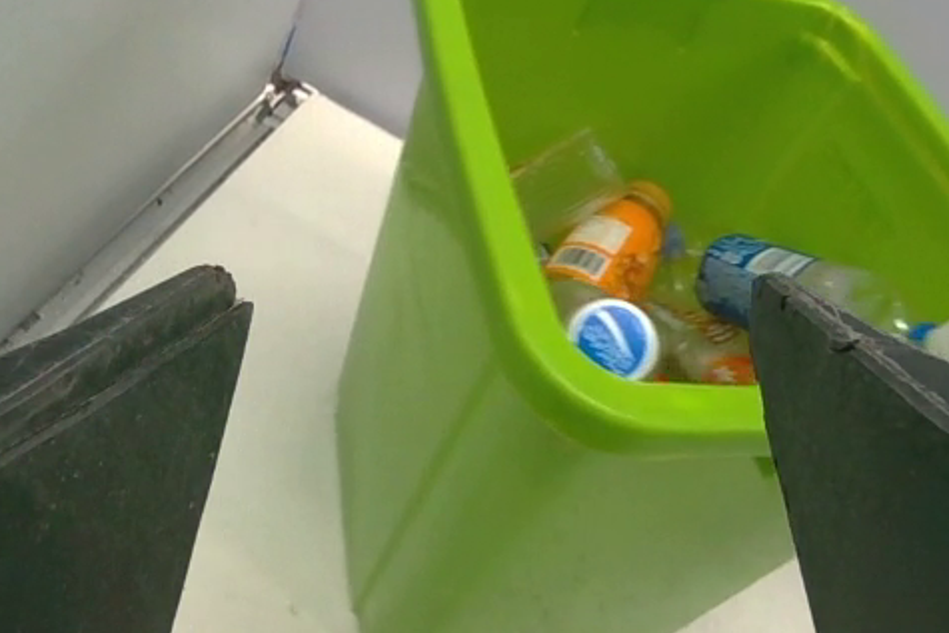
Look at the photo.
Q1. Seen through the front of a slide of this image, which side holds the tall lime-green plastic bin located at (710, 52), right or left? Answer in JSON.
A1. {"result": "right"}

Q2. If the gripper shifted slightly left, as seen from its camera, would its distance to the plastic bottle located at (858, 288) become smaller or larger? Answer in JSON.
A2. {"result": "larger"}

